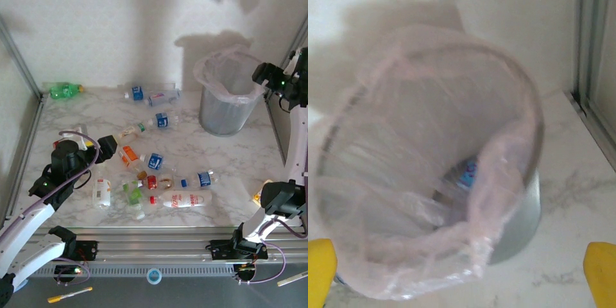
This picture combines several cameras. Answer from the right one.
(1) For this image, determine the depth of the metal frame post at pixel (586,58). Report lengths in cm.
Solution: 45.9cm.
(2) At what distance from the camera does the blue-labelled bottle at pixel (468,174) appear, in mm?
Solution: 493mm.
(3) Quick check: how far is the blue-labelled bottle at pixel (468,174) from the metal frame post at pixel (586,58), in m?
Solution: 0.303m.
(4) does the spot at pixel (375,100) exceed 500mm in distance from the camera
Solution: No.
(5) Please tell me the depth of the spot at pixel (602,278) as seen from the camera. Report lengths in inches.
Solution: 3.3in.
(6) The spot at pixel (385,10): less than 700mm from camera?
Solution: Yes.
